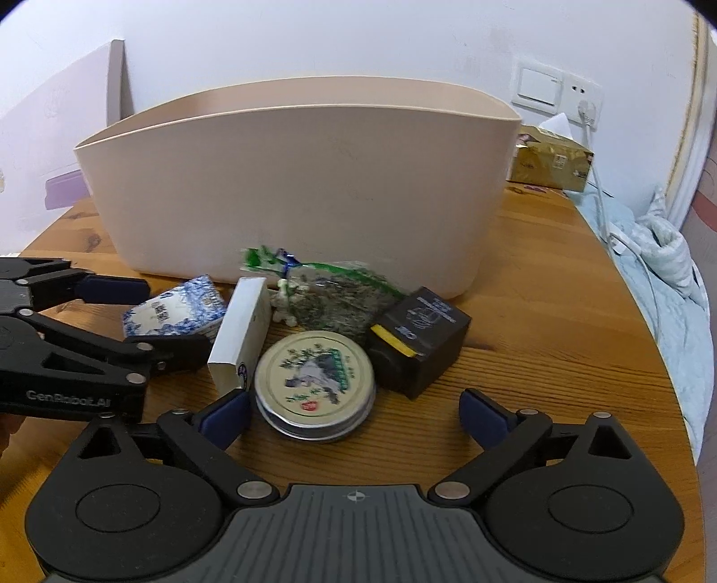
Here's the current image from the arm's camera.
What is the distance between the camera and the round wooden table at (560, 314)? (Unit: inches) Return JSON.
=> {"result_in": 8.0}
Check if the spot at (330, 57) is closer to camera than the spot at (138, 269). Return JSON.
=> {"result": false}
Are the camera and the spot at (163, 452) separated by more than 6 inches? Return JSON.
=> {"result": false}
